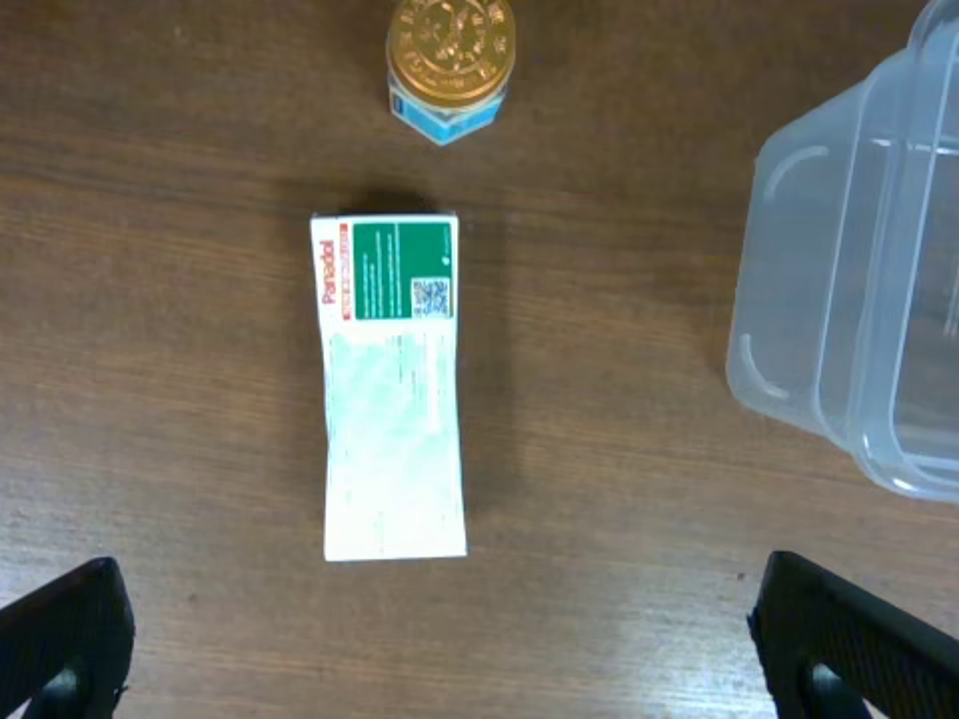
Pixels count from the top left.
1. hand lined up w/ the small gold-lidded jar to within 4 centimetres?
No.
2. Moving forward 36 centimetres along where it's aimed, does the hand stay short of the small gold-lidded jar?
No.
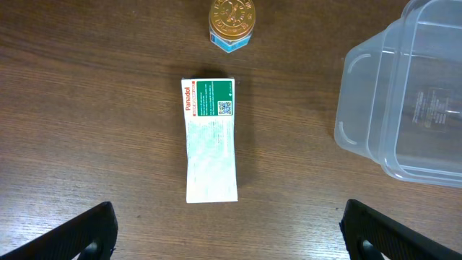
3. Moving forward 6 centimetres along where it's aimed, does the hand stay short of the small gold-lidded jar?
Yes.
